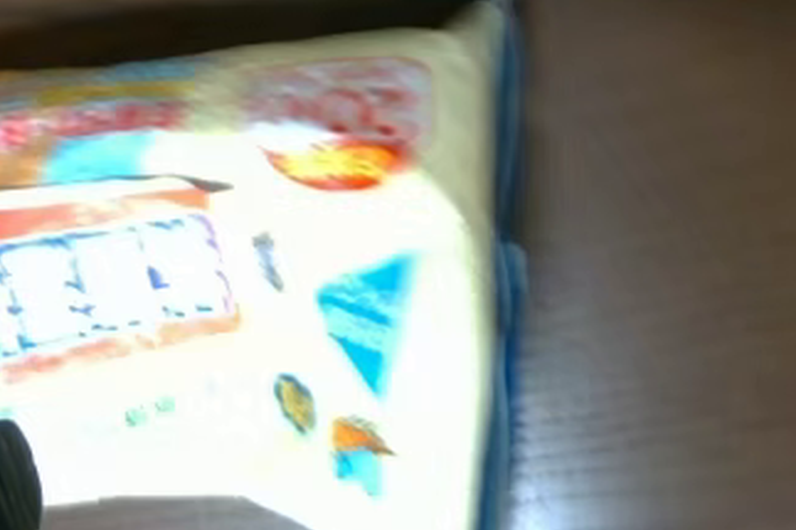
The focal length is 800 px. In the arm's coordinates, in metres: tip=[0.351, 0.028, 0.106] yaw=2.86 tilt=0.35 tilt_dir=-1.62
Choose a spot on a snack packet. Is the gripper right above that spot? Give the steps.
Snack packet: pixel (154, 257)
Where the gripper would land: (456, 304)
Error right in the picture ≈ -0.069 m
Error up in the picture ≈ 0.009 m
Picture right, in the arm's axes = (cos(yaw), sin(yaw)) = (cos(2.86), sin(2.86)) = (-0.961, 0.278)
Picture up, in the arm's axes = (-sin(yaw), cos(yaw)) = (-0.278, -0.961)
Move = error right × picture right + error up × picture up = -0.069 × (-0.961, 0.278) + 0.009 × (-0.278, -0.961) = (0.064, -0.028) m
Goal = tip + move = (0.351, 0.028) + (0.064, -0.028) = (0.415, 0.000) m
Distance to move = √(0.064² + (-0.028)²) = 0.070 m
Lined up (within 0.02 m)? 0.070 ≥ 0.02, so no
